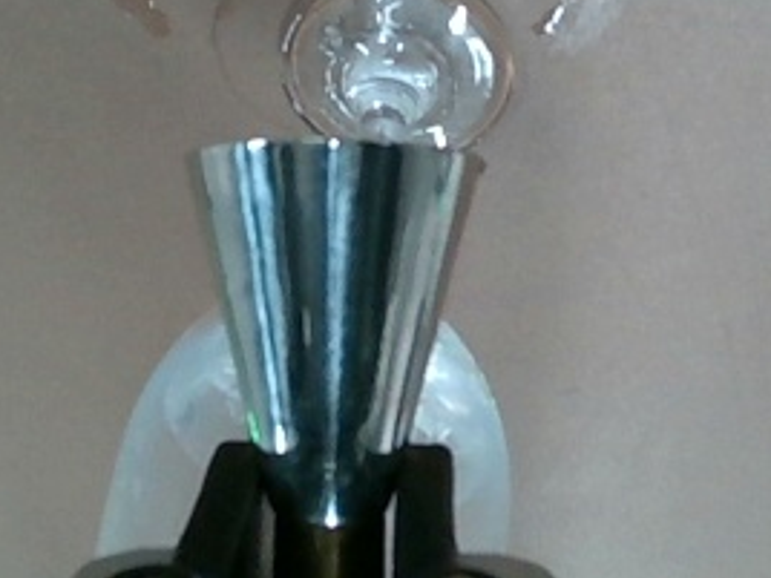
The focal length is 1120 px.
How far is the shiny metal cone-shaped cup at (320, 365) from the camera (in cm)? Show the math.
Actual size ≈ 4.9 cm
Edge pixels: (308, 523), (339, 141)
Apparent size = √((339 − 308)² + (523 − 141)²) = 383 px
Distance from the camera = focal length × actual size ÷ apparent size = 1120 × 4.9 ÷ 383 = 14.3 cm
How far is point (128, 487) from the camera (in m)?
0.231
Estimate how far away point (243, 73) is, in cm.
33.7
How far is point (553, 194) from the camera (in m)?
0.353
